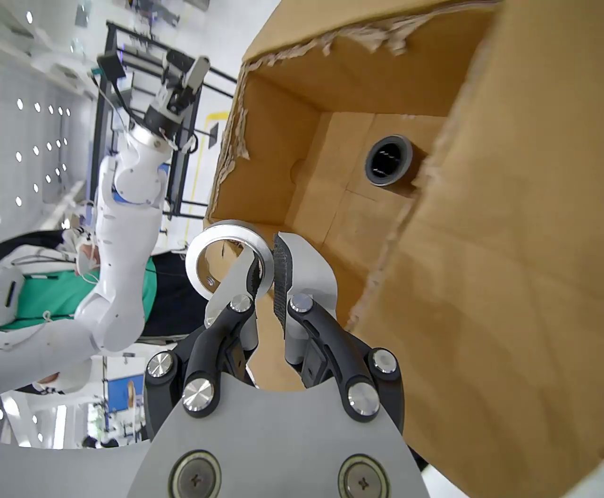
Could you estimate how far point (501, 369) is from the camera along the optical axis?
0.092 meters

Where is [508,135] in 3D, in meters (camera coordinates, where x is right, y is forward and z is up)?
(0.095, 0.089, 0.046)

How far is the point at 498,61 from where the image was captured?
0.291ft

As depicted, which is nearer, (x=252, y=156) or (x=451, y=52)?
(x=451, y=52)

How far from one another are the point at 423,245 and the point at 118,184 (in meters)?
0.454

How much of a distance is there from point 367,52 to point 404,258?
16.8 centimetres

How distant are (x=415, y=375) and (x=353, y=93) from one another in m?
0.290

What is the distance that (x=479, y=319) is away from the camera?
3.90 inches

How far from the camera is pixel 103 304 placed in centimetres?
43.0

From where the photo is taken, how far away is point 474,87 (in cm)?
9.7

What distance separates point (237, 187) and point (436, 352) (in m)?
0.331

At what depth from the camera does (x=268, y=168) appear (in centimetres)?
38.2

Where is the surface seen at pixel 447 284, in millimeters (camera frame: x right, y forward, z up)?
(79, 109, -21)

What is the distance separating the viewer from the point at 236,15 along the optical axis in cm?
238.6

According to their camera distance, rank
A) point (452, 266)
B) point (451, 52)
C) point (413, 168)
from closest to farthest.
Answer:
point (452, 266) < point (451, 52) < point (413, 168)

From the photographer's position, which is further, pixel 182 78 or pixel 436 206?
pixel 182 78

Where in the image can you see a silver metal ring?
(226, 263)

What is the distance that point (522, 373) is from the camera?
0.283 ft
